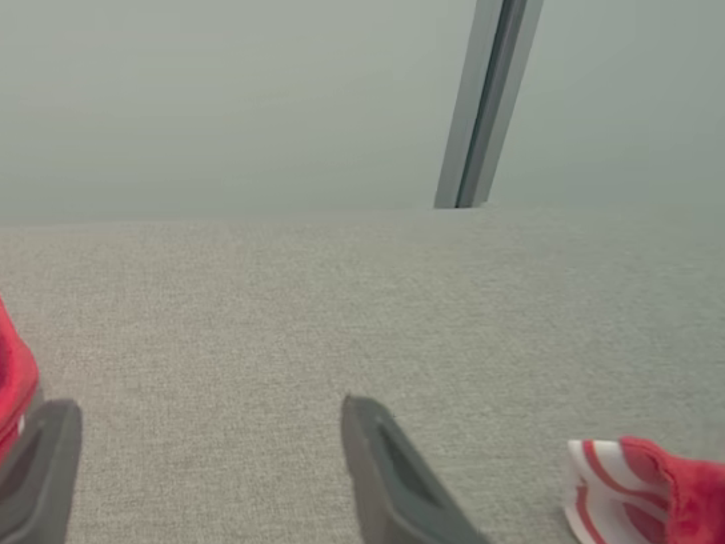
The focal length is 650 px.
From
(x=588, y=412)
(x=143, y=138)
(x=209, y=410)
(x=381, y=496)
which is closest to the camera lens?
(x=381, y=496)

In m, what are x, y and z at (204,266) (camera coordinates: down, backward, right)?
(-0.004, -0.377, -0.091)

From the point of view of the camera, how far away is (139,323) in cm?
31.3

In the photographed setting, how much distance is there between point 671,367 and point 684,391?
18mm

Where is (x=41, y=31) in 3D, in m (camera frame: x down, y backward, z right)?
(-0.228, -0.599, -0.297)

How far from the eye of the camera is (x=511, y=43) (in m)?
0.77

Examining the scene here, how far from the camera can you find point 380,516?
3.35 inches

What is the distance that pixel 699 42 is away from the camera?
32.28 inches

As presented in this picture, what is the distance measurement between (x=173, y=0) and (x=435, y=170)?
339mm

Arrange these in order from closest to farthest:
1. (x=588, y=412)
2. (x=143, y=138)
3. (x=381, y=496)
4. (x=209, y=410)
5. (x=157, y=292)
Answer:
1. (x=381, y=496)
2. (x=209, y=410)
3. (x=588, y=412)
4. (x=157, y=292)
5. (x=143, y=138)

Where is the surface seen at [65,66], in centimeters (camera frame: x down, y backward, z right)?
(-20.1, -61.9, -28.3)

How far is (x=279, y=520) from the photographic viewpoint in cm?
21.9

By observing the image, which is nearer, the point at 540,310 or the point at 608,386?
the point at 608,386

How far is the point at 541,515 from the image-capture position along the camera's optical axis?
0.791ft

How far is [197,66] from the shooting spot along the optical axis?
2.171 ft

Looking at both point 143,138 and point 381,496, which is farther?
point 143,138

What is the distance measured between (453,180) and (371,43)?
0.19 metres

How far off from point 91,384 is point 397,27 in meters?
0.55

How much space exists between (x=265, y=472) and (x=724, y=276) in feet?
1.04

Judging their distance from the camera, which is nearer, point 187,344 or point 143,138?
point 187,344

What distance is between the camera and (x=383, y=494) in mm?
85

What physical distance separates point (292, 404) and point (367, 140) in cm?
52.4

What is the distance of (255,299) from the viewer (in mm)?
344
